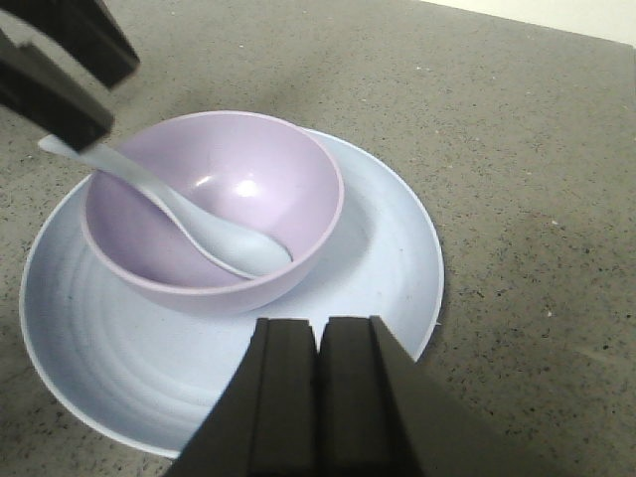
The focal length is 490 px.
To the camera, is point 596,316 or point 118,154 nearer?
point 118,154

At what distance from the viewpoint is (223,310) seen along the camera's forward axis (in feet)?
0.749

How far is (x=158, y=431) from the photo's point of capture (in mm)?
216

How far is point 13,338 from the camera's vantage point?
260 mm

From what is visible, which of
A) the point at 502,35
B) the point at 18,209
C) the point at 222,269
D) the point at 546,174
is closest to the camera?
the point at 222,269

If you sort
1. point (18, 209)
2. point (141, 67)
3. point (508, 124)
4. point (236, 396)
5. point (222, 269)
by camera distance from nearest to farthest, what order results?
point (236, 396)
point (222, 269)
point (18, 209)
point (508, 124)
point (141, 67)

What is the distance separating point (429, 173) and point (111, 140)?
23.8 cm

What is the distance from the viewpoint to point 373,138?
38.4 centimetres

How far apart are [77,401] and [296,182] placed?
16.1cm

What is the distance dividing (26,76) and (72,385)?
135 millimetres

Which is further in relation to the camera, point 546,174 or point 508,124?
point 508,124

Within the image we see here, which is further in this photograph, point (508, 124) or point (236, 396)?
point (508, 124)

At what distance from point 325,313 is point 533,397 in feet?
0.371

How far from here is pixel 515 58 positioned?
47.9cm

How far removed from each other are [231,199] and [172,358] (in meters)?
0.107

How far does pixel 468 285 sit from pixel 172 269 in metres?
0.174

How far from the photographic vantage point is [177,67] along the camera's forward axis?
0.446 meters

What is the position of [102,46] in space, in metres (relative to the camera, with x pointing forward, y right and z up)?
(0.233, -0.101, 0.083)

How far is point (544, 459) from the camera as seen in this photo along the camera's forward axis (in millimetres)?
231

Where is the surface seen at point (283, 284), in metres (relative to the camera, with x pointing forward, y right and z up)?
(0.232, -0.016, -0.030)

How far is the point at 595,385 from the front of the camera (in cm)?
25.6

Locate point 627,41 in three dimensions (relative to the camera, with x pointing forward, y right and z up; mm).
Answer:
(506, 318, 185)

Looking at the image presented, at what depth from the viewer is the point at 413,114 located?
40.8 centimetres
